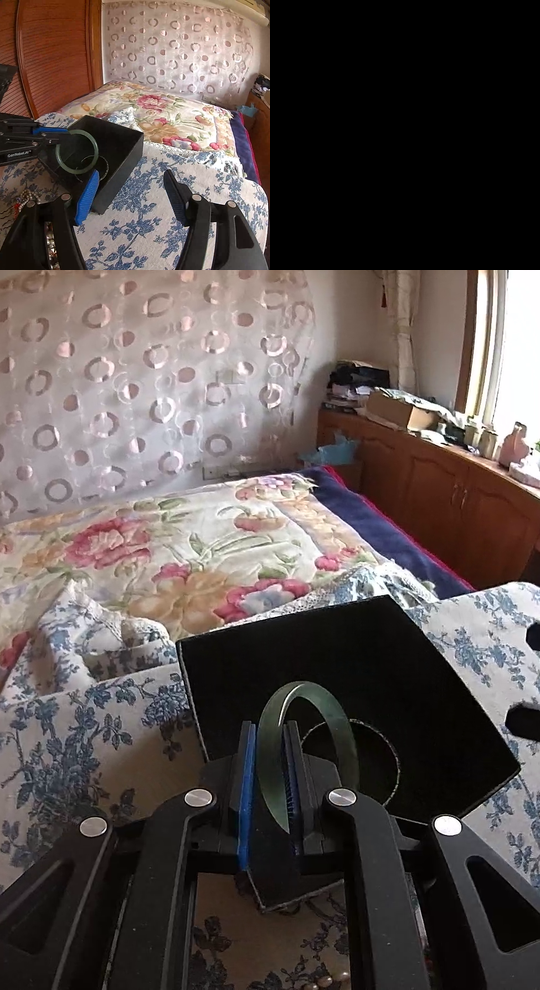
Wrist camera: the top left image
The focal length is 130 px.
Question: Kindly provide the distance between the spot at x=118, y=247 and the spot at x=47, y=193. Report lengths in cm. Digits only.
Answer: 14.3

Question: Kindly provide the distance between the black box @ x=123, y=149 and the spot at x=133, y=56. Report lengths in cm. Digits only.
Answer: 199.3

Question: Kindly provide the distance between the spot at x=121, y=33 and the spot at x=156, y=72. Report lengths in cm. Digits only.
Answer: 88.7

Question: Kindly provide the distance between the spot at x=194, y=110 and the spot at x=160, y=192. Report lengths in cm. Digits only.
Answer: 98.7

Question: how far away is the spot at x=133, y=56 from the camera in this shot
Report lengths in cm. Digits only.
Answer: 175.9

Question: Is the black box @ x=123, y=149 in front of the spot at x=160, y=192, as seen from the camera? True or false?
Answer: False.

